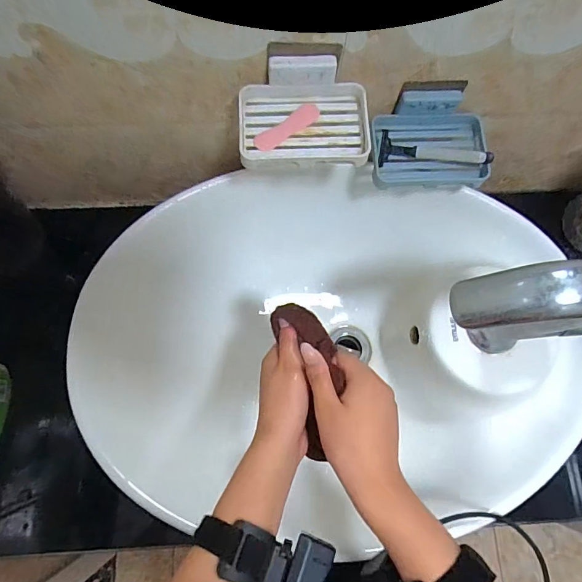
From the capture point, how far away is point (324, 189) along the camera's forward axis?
1.763ft

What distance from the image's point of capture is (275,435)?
327mm

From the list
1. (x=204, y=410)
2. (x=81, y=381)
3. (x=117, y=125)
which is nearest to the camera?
(x=81, y=381)

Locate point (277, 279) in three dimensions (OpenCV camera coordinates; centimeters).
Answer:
(-2.0, -1.7, 59.2)

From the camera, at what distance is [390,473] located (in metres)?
0.309

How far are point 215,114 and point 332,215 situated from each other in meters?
0.196

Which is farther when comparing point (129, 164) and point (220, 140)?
point (129, 164)

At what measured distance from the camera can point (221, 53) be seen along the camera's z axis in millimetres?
390

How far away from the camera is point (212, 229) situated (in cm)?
52.9

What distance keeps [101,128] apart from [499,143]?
0.492 meters

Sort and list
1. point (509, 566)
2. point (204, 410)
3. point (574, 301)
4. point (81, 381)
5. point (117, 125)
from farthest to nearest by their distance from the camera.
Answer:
point (509, 566), point (204, 410), point (117, 125), point (81, 381), point (574, 301)

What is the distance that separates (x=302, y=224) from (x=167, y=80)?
0.775ft

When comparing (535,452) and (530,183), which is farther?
(530,183)

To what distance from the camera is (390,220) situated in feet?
1.840

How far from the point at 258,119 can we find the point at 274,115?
1.7 cm

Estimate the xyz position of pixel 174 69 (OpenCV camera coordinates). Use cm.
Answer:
(-11.2, -21.4, 40.4)

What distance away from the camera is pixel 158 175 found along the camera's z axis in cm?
57.7

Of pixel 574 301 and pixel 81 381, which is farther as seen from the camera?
pixel 81 381

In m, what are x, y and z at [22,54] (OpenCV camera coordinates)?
(-0.243, -0.214, 0.379)

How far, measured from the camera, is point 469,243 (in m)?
0.531

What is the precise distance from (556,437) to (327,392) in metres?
0.286

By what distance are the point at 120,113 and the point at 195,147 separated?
0.091 metres

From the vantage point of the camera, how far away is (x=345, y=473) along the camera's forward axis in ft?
1.011
